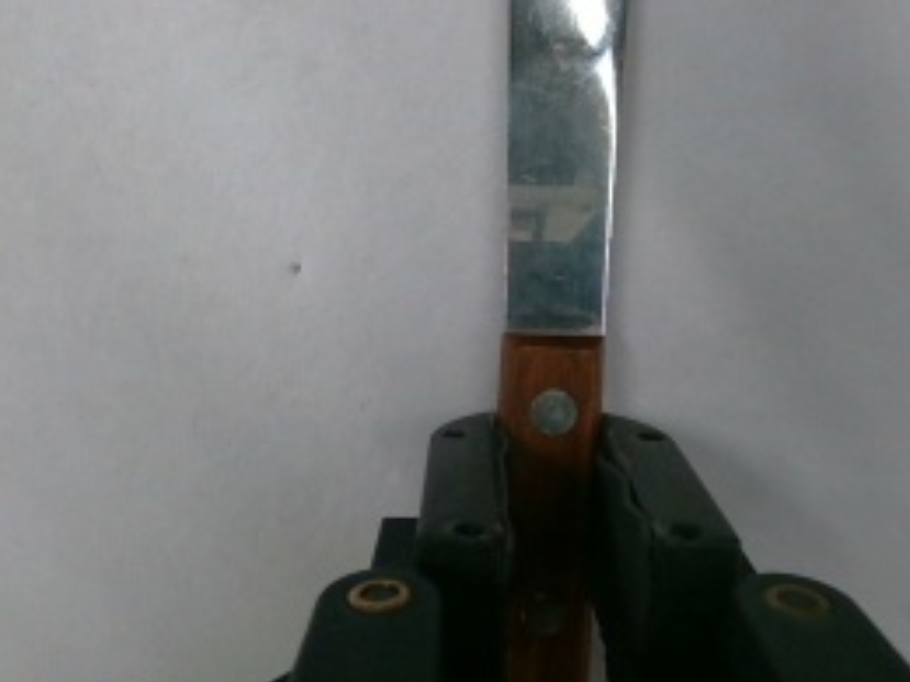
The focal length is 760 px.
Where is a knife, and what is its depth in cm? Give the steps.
Location: (565, 85)
Opposite edges: (497, 417), (595, 421)
Apparent size = √((595 - 497)² + (421 - 417)²) = 98 px
Actual size ≈ 1.1 cm
Depth = focal length · actual size / apparent size = 760 · 1.1 / 98 = 8.5 cm
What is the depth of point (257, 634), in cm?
11.1
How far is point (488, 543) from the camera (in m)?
0.068
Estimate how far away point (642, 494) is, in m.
0.074
